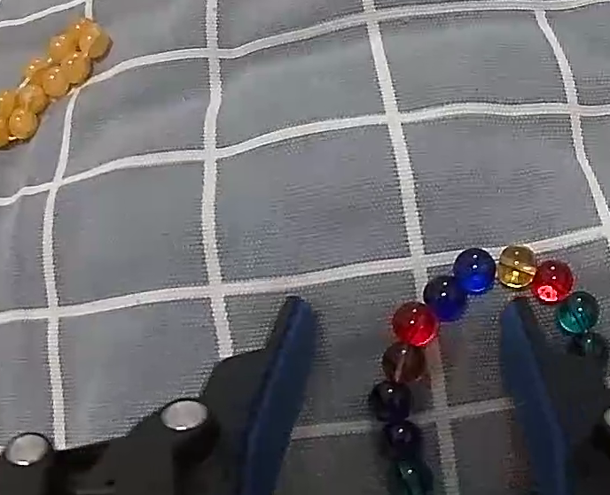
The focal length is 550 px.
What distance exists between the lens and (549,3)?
13.5 centimetres

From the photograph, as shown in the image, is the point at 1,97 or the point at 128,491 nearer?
the point at 128,491

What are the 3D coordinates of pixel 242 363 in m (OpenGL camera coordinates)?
(-0.012, -0.021, -0.098)

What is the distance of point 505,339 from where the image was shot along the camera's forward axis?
110 mm

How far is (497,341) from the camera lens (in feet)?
0.38

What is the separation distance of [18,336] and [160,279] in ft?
0.16

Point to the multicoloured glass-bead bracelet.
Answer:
(469, 398)

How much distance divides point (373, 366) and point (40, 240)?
0.323 ft

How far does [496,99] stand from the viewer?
0.13 meters

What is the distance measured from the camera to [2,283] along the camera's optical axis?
0.14 metres

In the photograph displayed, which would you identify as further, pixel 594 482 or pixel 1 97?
pixel 1 97

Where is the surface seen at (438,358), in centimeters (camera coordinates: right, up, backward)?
(2.9, -2.5, -11.8)

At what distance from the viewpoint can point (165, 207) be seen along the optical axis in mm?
139

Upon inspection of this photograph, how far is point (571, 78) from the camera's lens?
12.9 cm

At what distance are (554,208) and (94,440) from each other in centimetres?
12.8

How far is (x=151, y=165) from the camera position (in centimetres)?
14.4

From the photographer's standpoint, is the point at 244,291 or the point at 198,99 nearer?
the point at 244,291

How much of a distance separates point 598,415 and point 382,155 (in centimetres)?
8.0
